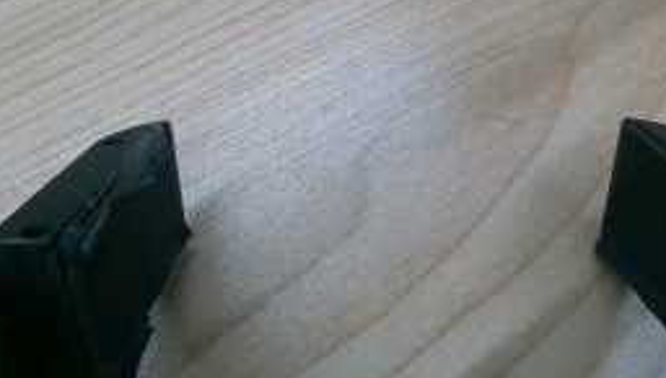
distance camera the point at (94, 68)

4.7 inches

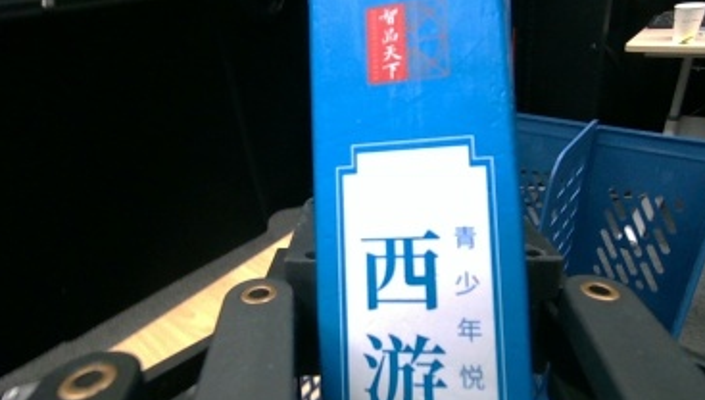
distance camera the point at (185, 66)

52.3 inches

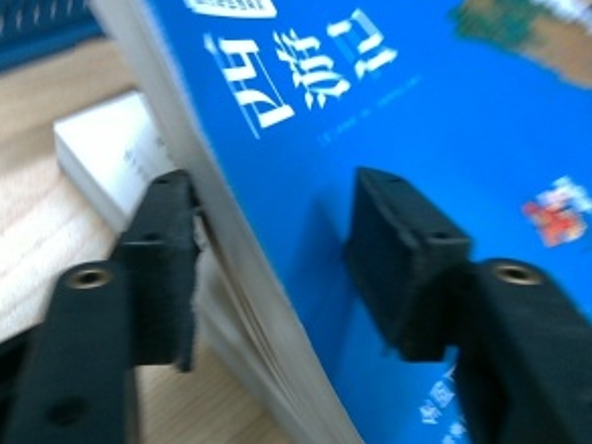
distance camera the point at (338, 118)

5.2 inches

